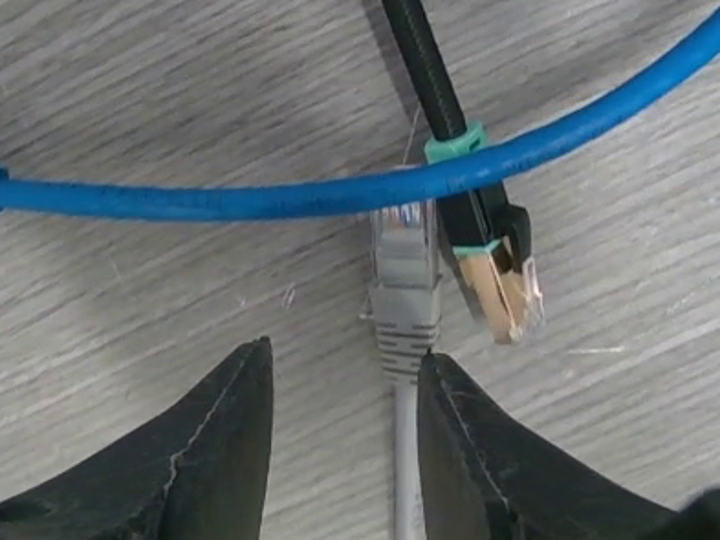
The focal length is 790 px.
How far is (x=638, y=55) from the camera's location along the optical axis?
0.499ft

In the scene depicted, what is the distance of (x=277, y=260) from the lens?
0.531 ft

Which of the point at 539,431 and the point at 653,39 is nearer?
the point at 653,39

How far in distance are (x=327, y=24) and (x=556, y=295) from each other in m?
0.072

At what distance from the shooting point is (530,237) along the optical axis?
6.37 inches

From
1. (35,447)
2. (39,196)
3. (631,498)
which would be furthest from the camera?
(35,447)

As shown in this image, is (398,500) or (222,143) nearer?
(222,143)

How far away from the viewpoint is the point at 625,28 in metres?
0.151

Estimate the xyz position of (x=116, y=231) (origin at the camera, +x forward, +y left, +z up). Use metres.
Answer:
(0.159, 0.049, 0.008)

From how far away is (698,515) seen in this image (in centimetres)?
3.6

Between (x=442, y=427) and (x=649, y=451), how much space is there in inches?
3.58

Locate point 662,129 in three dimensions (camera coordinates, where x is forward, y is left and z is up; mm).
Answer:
(156, -59, 28)

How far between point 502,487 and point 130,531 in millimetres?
37

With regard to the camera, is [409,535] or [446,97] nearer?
[446,97]

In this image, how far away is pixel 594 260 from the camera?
16.3 cm

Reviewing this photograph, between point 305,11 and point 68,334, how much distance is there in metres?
0.082

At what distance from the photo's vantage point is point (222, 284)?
0.535 ft

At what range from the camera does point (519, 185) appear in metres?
0.159

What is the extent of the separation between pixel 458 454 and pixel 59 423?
0.111 m

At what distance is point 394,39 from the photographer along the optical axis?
0.150 meters

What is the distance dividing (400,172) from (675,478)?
0.099 m

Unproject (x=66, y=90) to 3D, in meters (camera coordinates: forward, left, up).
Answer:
(0.151, 0.056, 0.034)

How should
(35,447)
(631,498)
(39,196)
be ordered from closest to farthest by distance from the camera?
(631,498) < (39,196) < (35,447)
